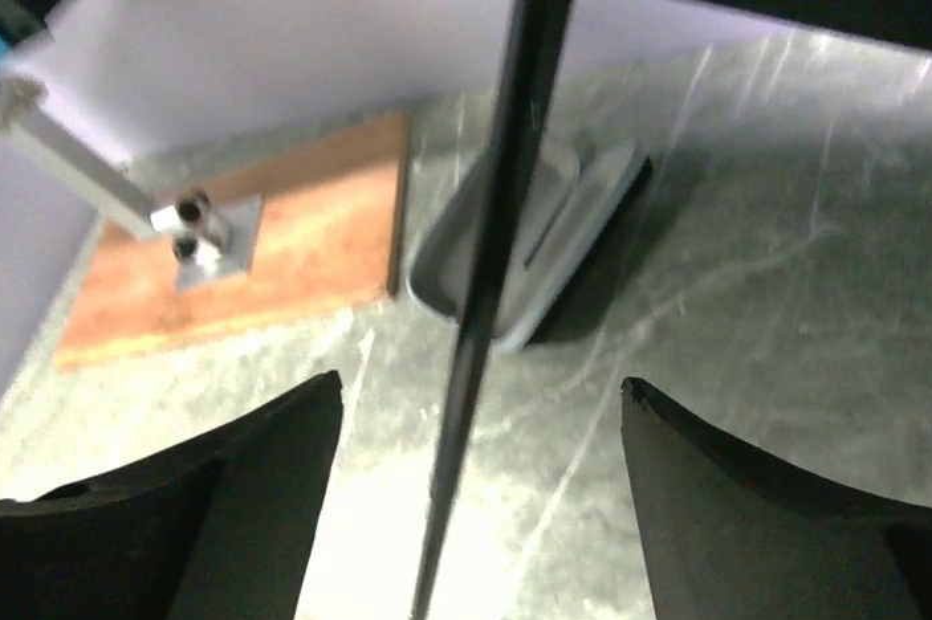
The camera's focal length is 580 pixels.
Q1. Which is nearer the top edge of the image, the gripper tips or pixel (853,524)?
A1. The gripper tips.

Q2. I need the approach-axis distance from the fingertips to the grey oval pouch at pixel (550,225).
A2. About 10.6 inches.

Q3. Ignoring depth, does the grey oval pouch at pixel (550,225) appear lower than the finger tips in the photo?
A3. No.

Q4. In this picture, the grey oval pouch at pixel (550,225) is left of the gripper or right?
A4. Right.

